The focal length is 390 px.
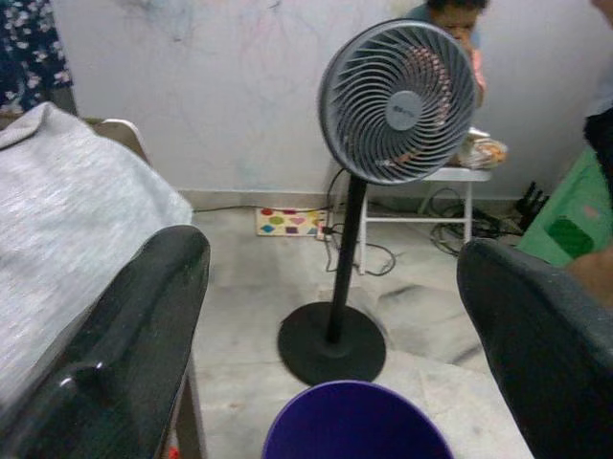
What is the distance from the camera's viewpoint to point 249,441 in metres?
0.82

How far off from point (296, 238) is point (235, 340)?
0.49 meters

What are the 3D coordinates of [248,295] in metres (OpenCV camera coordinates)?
(-0.180, 0.191, 1.150)

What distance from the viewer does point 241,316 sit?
1.08 meters

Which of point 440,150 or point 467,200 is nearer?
point 440,150

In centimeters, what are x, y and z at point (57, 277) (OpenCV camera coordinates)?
(-12.6, 2.4, 19.4)

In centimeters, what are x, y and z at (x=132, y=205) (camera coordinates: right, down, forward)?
(-11.7, -1.7, 25.8)

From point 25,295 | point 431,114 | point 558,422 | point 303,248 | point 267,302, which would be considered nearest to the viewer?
point 558,422

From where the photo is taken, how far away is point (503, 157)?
113.8 cm

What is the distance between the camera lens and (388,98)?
0.60m

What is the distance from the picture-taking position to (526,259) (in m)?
0.08

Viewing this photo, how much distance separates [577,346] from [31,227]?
0.22 metres

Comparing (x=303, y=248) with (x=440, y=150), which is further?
(x=303, y=248)

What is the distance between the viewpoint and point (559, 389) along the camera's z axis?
0.212 feet

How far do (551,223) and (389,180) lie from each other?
28.21 inches

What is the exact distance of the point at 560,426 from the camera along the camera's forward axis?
2.56 inches

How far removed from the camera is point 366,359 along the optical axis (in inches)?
39.21

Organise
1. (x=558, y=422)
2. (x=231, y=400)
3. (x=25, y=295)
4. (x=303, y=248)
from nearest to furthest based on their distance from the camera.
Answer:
(x=558, y=422)
(x=25, y=295)
(x=231, y=400)
(x=303, y=248)

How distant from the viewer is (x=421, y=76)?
0.60 meters

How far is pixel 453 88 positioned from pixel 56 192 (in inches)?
22.97

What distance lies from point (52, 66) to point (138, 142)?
81.9 cm

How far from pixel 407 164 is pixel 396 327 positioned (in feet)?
2.01

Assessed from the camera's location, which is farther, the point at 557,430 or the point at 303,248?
the point at 303,248
